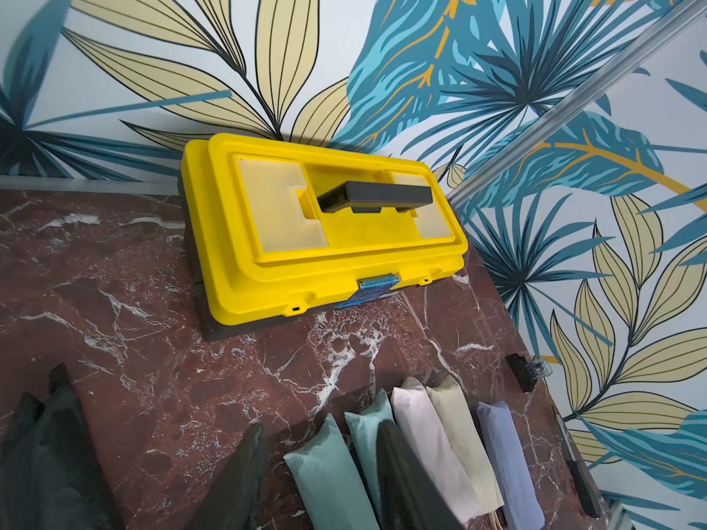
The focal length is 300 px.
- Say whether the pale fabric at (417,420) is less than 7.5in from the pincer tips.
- no
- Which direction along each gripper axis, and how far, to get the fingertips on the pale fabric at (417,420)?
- 5.4in to the right, 11.3in down, 8.6in forward
